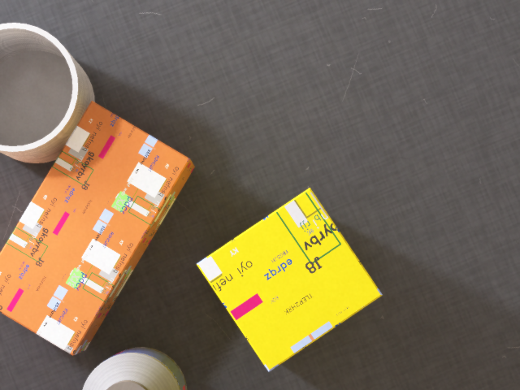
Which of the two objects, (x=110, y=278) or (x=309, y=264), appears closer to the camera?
(x=309, y=264)

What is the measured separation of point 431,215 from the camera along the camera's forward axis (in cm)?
106.2

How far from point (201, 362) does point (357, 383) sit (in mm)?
97

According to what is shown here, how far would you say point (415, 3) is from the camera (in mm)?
1068

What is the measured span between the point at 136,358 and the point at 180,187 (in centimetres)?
12.5

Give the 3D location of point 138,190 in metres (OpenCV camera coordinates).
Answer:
(-0.070, -0.003, 0.988)

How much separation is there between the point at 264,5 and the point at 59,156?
171mm

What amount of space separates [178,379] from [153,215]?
0.315 feet

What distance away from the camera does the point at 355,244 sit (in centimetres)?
106.1

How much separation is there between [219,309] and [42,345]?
4.37 inches

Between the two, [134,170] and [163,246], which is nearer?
[134,170]

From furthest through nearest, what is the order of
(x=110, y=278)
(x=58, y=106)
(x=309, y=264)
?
(x=58, y=106) > (x=110, y=278) > (x=309, y=264)

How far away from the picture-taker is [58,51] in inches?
40.15

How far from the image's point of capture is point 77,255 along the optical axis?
3.234 ft

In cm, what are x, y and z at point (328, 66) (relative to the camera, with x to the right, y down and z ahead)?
(4.2, -8.0, 106.6)

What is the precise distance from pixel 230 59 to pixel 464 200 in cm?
16.9

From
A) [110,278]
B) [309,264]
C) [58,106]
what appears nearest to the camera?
[309,264]

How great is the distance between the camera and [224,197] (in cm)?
106.2

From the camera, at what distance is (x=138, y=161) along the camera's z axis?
0.988m

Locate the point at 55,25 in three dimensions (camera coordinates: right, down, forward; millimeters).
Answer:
(-127, -105, 1067)

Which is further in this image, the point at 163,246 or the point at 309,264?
the point at 163,246

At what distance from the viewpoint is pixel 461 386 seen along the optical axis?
1.057m

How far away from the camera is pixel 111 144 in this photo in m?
0.989
